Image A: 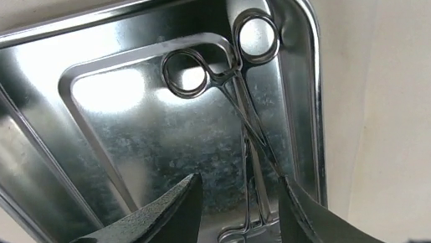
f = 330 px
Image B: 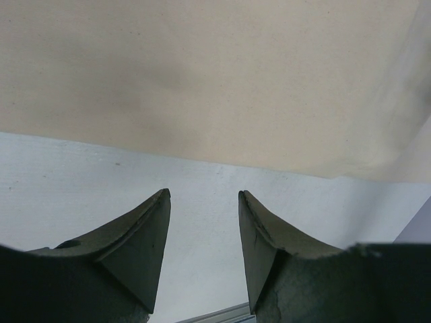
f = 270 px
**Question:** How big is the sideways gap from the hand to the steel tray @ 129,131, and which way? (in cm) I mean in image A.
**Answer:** left: 6.8

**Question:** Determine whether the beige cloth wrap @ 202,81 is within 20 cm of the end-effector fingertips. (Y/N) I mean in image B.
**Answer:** Y

